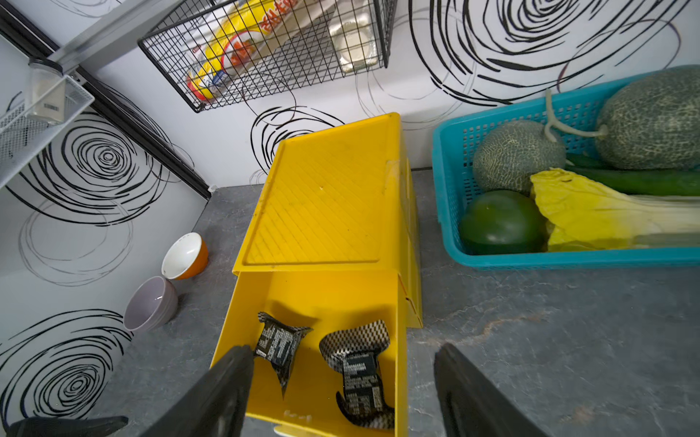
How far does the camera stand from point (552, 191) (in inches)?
11.82

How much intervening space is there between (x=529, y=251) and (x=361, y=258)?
250 mm

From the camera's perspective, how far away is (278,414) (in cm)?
20.3

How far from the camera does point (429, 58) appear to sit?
397 mm

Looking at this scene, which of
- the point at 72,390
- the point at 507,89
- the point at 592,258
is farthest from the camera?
the point at 72,390

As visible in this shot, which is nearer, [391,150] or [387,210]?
[387,210]

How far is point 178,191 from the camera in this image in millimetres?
781

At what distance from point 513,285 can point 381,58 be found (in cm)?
34.6

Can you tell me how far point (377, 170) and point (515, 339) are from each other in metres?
0.287

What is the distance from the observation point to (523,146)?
33.8cm

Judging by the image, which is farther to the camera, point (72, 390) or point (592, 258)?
point (72, 390)

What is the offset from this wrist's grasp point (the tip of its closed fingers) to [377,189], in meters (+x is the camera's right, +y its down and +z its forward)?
(0.036, -0.078, 0.165)

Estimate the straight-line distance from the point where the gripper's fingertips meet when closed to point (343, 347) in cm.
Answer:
16.1

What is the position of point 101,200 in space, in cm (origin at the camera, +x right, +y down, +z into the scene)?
(-60.6, -3.9, 61.2)

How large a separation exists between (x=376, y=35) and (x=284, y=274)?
0.272m

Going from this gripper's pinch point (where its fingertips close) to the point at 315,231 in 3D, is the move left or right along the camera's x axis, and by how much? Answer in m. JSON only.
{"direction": "left", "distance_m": 0.030}

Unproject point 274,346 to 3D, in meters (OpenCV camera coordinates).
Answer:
(-0.075, 0.132, 0.268)

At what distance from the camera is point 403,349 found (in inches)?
8.32

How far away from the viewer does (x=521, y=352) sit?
32.1 cm

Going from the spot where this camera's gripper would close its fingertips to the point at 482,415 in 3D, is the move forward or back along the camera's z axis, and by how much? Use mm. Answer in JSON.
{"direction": "back", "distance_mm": 30}

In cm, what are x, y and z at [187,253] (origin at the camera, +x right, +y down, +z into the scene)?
(-40.5, 8.8, 63.6)

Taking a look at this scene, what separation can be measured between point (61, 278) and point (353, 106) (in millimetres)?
737

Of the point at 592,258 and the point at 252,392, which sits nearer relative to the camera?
the point at 252,392

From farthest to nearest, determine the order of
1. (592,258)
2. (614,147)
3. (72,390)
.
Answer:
(72,390) > (614,147) > (592,258)

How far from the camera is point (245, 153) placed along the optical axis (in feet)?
2.233

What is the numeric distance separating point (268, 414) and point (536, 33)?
532 mm

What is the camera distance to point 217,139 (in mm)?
664
